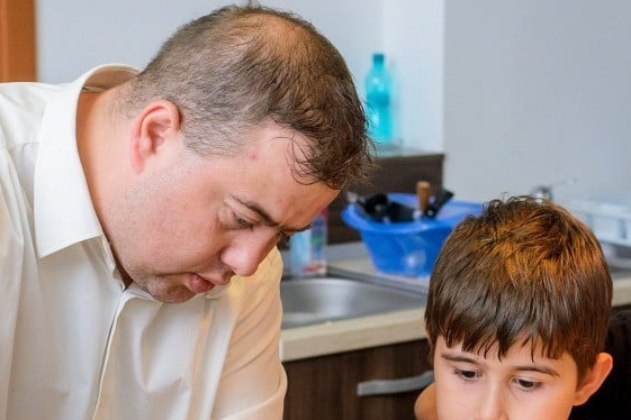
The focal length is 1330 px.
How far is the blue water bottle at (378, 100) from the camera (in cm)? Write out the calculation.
Edge pixels: (378, 52), (380, 148)
Real size ≈ 23.6 cm
Apparent size = √((380 − 378)² + (148 − 52)²) = 96 px
Distance = focal length × real size ÷ apparent size = 1330 × 23.6 ÷ 96 = 327.0 cm
